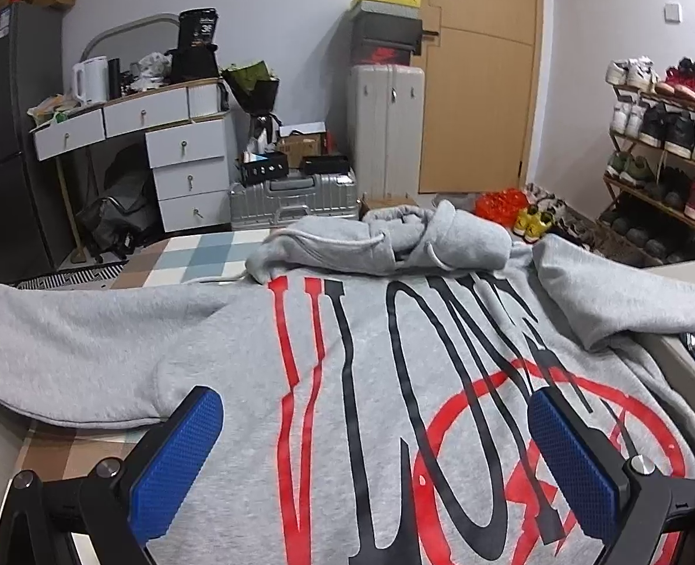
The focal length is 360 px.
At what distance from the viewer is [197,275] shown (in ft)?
1.23

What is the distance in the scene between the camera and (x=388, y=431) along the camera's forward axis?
0.675 feet

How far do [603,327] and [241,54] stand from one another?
6.209 ft

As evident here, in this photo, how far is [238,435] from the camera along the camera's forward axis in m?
0.20

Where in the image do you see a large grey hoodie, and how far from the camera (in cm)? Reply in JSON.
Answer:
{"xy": [235, 357], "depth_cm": 25.1}

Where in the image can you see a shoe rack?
[684, 141]

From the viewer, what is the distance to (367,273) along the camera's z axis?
0.36 meters

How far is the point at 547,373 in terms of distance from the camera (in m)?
0.24

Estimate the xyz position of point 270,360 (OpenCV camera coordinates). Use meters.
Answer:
(-0.056, 0.056, 0.253)

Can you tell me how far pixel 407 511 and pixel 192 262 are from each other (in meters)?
0.35

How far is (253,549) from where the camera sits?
0.459 ft

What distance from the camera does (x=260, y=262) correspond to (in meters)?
0.33

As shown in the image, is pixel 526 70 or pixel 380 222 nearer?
pixel 380 222

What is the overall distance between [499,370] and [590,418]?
0.08 m

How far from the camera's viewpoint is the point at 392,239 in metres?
0.34

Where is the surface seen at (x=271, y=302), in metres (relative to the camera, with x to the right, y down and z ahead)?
(-0.064, 0.017, 0.302)

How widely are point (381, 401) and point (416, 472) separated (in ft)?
0.19

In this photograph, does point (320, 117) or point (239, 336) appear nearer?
point (239, 336)

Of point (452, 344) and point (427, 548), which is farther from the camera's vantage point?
point (452, 344)
